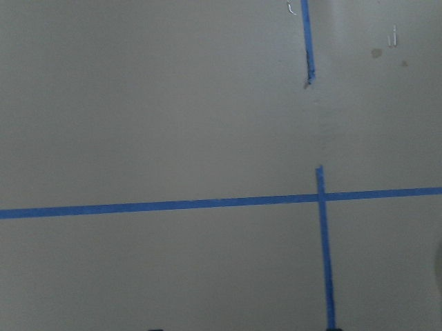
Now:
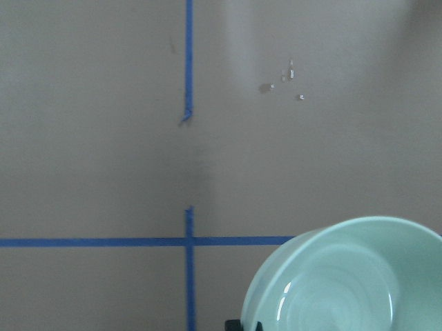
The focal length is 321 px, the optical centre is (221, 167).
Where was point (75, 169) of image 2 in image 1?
[205, 128]
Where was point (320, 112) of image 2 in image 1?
[423, 78]
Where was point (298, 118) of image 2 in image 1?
[406, 83]
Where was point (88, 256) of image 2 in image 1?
[231, 214]
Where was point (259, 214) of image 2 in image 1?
[380, 172]
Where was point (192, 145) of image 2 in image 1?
[315, 106]
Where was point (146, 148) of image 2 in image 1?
[273, 108]
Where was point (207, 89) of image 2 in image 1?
[323, 50]
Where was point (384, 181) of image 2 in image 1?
out of view
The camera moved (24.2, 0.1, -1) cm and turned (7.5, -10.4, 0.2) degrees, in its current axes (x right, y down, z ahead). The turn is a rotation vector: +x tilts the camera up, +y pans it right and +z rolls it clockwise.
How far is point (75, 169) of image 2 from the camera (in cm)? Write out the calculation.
Match in image 1: (205, 128)
Lens distortion: small
Corrected for the turn = (205, 128) rotated by (-7.5, 10.4, -0.2) degrees = (263, 170)
Disparity in x = 263 - 75 = 188 px
Pixels from centre = 263 - 221 = 42 px
Depth = (focal length × move right - pixels from centre × move ahead) / disparity = (321 × 24.2 - 42 × (-1)) / 188 = (7768.2 - (-42)) / 188 = 7810.2 / 188 = 41.5 cm
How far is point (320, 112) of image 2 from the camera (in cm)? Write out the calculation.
Match in image 1: (423, 78)
Lens distortion: small
Corrected for the turn = (423, 78) rotated by (-7.5, 10.4, -0.2) degrees = (508, 112)
Disparity in x = 508 - 320 = 188 px
Pixels from centre = 508 - 221 = 287 px
Depth = (focal length × move right - pixels from centre × move ahead) / disparity = (321 × 24.2 - 287 × (-1)) / 188 = (7768.2 - (-287)) / 188 = 8055.2 / 188 = 42.8 cm
